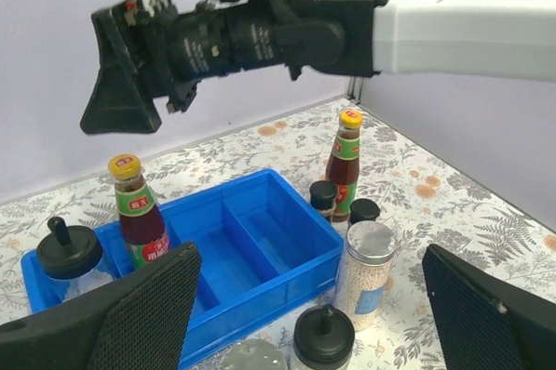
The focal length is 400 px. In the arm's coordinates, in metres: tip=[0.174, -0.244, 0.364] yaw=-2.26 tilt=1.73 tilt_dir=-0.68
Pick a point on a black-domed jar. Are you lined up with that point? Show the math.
Black-domed jar: at (322, 339)
Spot straight below the gripper: below the image
Offset right in the image ≈ 0.029 m
Offset up in the image ≈ 0.107 m
Image right, in the arm's axes = (cos(yaw), sin(yaw)) = (cos(-2.26), sin(-2.26)) = (-0.636, -0.772)
Image up, in the arm's axes = (-sin(yaw), cos(yaw)) = (0.772, -0.636)
Move = offset right × image right + offset up × image up = 0.029 × (-0.636, -0.772) + 0.107 × (0.772, -0.636) = (0.064, -0.090) m
Target = tip + move = (0.174, -0.244) + (0.064, -0.090) = (0.238, -0.334) m
Distance to move = √(0.064² + (-0.090)²) = 0.110 m
Lined up (within 0.02 m)? 0.110 ≥ 0.02, so no
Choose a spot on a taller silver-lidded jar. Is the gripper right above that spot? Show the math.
Taller silver-lidded jar: at (369, 260)
Spot straight below the gripper: below the image
Offset right in the image ≈ 0.077 m
Offset up in the image ≈ 0.184 m
Image right, in the arm's axes = (cos(yaw), sin(yaw)) = (cos(-2.26), sin(-2.26)) = (-0.636, -0.772)
Image up, in the arm's axes = (-sin(yaw), cos(yaw)) = (0.772, -0.636)
Move = offset right × image right + offset up × image up = 0.077 × (-0.636, -0.772) + 0.184 × (0.772, -0.636) = (0.093, -0.176) m
Target = tip + move = (0.174, -0.244) + (0.093, -0.176) = (0.267, -0.420) m
Distance to move = √(0.093² + (-0.176)²) = 0.199 m
Lined up (within 0.02 m)? 0.199 ≥ 0.02, so no
